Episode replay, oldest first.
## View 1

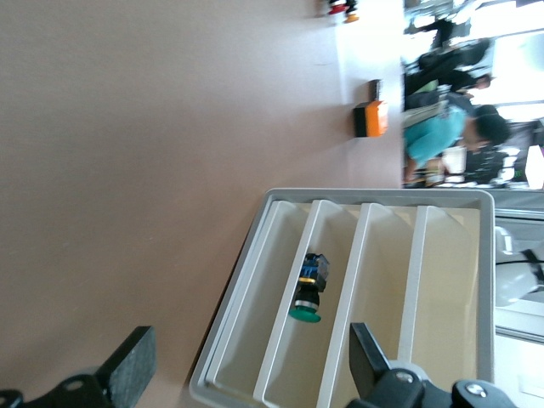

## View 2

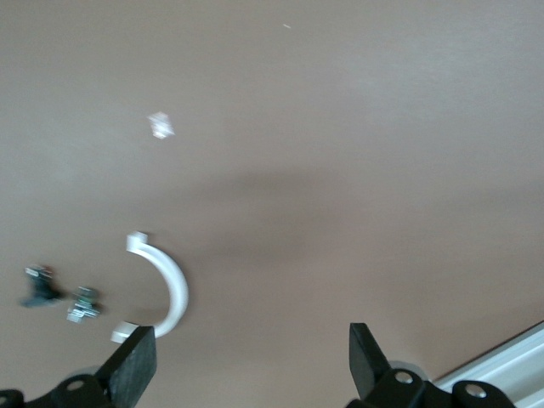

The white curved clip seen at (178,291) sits 377 mm from the gripper's fingertips.
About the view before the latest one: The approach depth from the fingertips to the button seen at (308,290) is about 221 mm.
